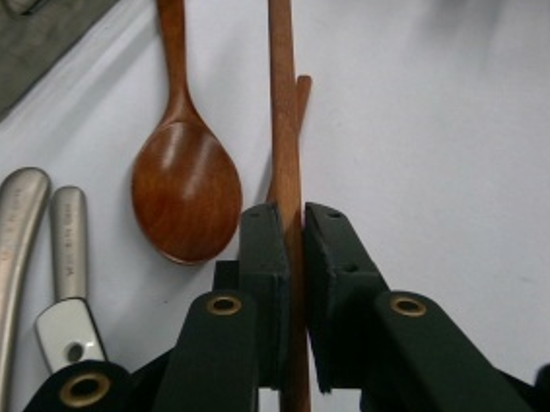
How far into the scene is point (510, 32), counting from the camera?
I'd estimate 269 mm.
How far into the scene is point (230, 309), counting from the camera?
I'd estimate 67 mm.
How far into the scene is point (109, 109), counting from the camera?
I'd estimate 186 mm.
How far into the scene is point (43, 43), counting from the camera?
I'd estimate 177 mm.
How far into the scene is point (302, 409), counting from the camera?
I'd estimate 82 mm.
